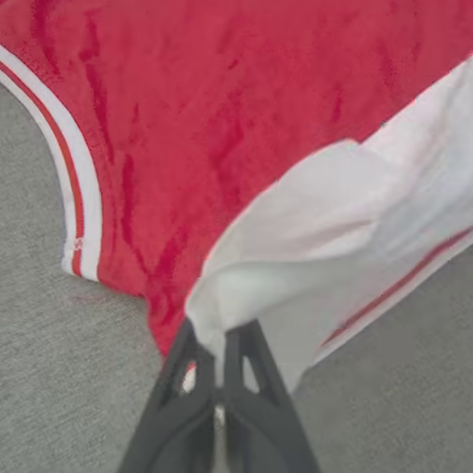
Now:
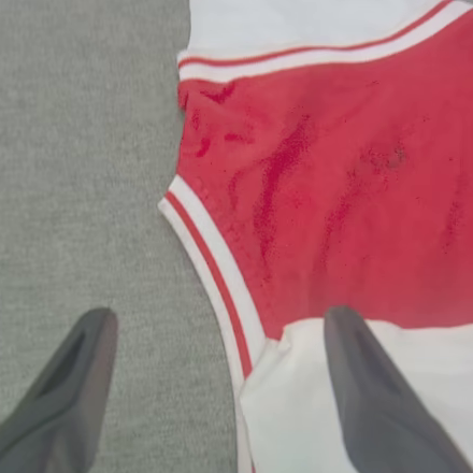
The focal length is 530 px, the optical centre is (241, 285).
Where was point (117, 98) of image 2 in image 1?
out of view
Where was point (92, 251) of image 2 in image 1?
[15, 204]
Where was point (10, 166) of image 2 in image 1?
out of view
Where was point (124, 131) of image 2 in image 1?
[9, 100]
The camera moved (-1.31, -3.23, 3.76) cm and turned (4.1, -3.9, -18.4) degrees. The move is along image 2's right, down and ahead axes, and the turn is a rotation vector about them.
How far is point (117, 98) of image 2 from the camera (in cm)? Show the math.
In image 1: out of view, so can't triangulate
Depth by eye ≈ 24.2 cm
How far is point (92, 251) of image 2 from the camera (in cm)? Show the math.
In image 1: (15, 204)
Lens distortion: small
With the camera's turn undone = (15, 204) rotated by (-4.1, 3.9, 18.4) degrees = (88, 184)
Parallax in y = 184 - 251 = -67 px
Pixels from centre = 184 - 285 = -101 px
Depth = (focal length * move down - pixels from centre * move ahead) / parallax = (530 * (-3.23) - (-101) * 3.76) / (-67) = (-1711.9 - (-379.76)) / (-67) = -1332.14 / (-67) = 19.9 cm
